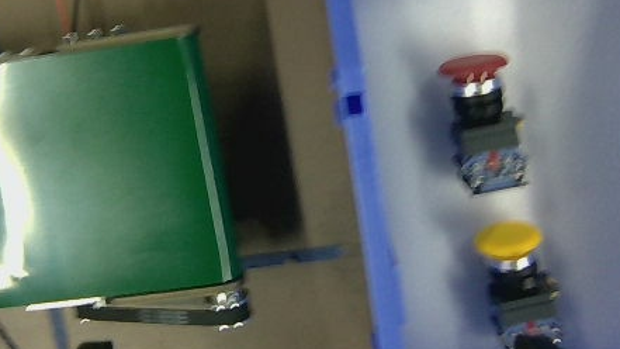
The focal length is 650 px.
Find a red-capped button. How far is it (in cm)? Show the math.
Position in the image: (478, 66)
Edge pixels: (441, 74), (506, 62)
Span in the image = √((506 − 441)² + (74 − 62)²) = 66 px
Actual span ≈ 3.6 cm
Distance = focal length × actual span / span in the image = 650 × 3.6 / 66 = 35.5 cm
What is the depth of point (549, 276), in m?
0.403
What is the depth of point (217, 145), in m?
0.385
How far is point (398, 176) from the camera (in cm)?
41.1
